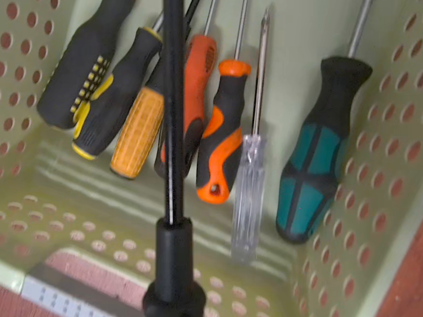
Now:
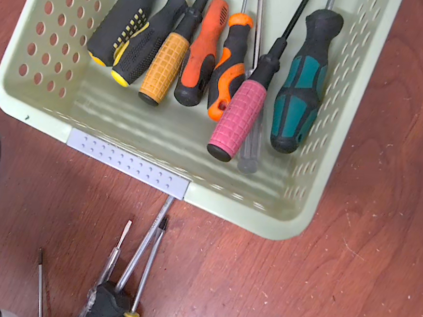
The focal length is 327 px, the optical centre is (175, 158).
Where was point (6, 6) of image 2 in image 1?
out of view
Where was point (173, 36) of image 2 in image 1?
[146, 93]
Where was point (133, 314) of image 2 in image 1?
out of view
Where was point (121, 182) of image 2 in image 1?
hidden
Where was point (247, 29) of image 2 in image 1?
[243, 80]
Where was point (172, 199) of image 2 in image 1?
hidden
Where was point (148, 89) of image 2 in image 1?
[120, 165]
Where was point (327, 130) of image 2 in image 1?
[352, 266]
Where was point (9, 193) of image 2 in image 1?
out of view
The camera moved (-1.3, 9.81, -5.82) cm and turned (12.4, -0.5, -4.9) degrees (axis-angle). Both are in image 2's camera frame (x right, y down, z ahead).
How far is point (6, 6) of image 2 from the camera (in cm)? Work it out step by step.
Match in image 1: out of view, so can't triangulate
Depth ≈ 33.1 cm
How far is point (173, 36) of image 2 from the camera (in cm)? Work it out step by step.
Match in image 1: (146, 93)
Lens distortion: small, but non-square pixels can throw off triangulation
Depth ≈ 26.4 cm
